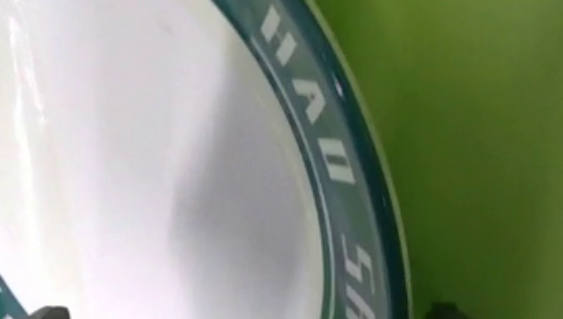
The distance between the camera and point (388, 33) comes out to 13.4 cm.
The depth of point (433, 10) is 12.8 cm.
From the viewpoint of this photo, point (472, 278) is 13.9 cm away.
